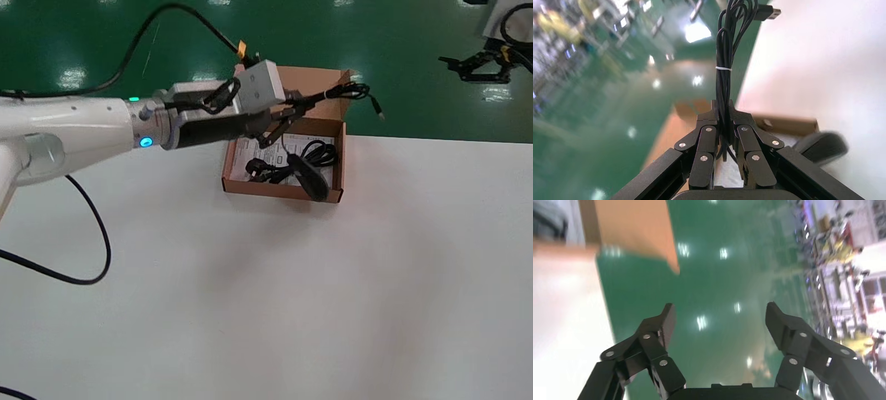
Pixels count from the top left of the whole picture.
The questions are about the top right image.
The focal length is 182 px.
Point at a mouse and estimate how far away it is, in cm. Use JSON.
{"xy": [822, 146], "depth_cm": 25.0}
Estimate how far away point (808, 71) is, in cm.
39.2
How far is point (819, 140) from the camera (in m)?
0.250
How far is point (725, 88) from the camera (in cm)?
14.3
